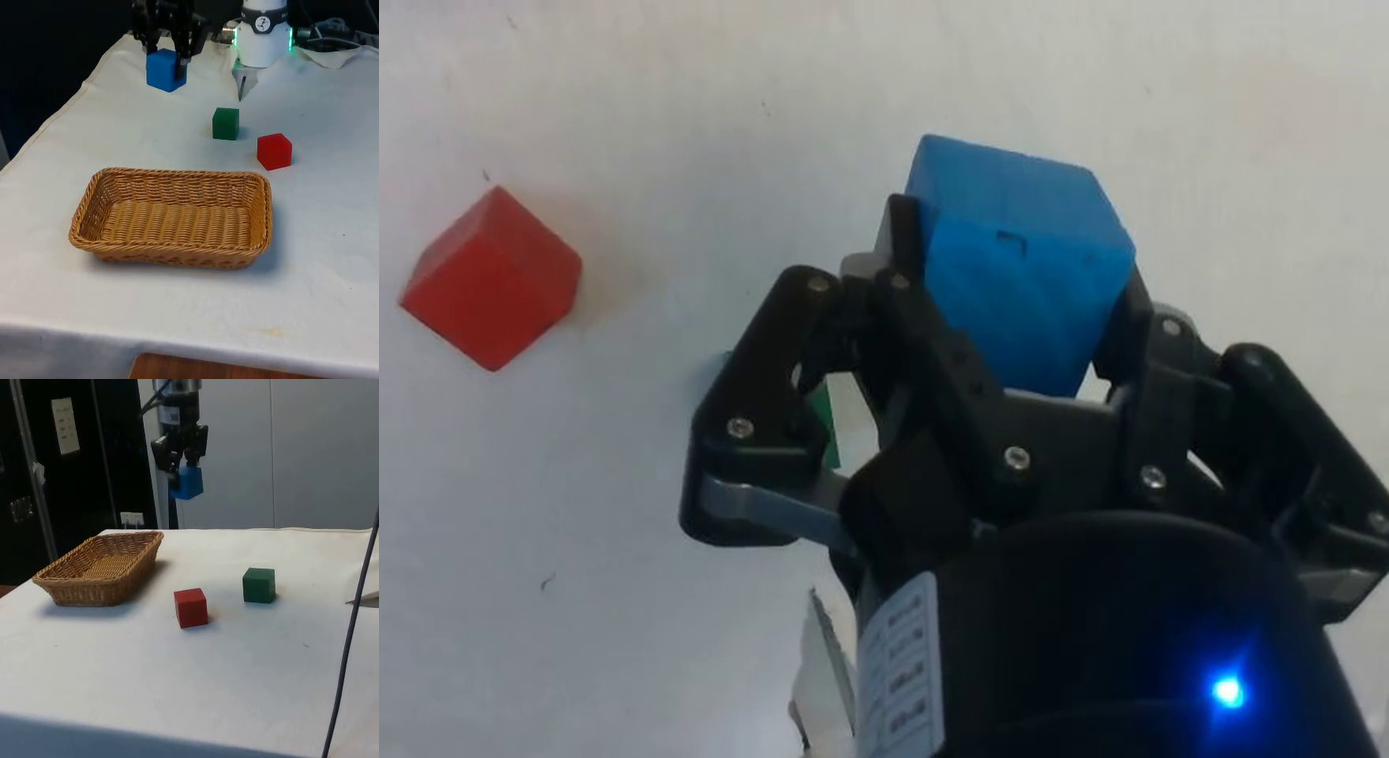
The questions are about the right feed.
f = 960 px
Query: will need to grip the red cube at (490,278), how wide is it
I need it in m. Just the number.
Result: 0.064
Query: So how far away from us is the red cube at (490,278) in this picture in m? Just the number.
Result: 0.396
